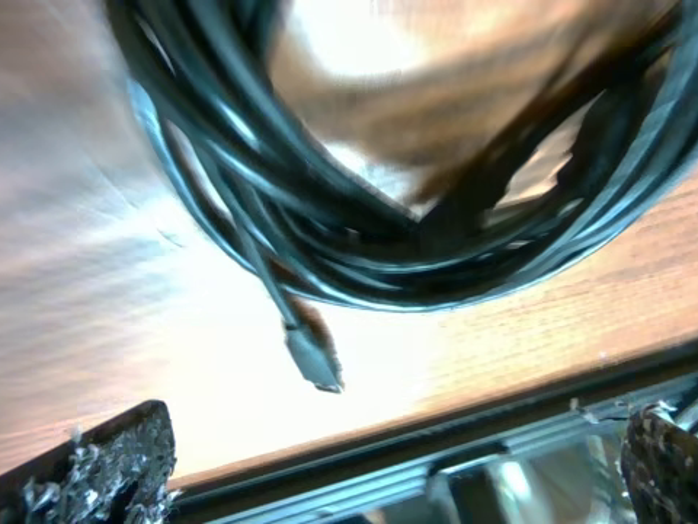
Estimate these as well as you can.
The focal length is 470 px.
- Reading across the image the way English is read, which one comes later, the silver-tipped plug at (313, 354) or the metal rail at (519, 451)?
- the metal rail
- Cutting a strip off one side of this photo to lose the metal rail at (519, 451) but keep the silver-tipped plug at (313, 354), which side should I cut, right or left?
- right
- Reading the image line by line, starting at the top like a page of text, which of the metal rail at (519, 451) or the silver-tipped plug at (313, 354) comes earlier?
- the silver-tipped plug
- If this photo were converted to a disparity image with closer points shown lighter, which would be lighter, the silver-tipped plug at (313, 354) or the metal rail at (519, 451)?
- the silver-tipped plug
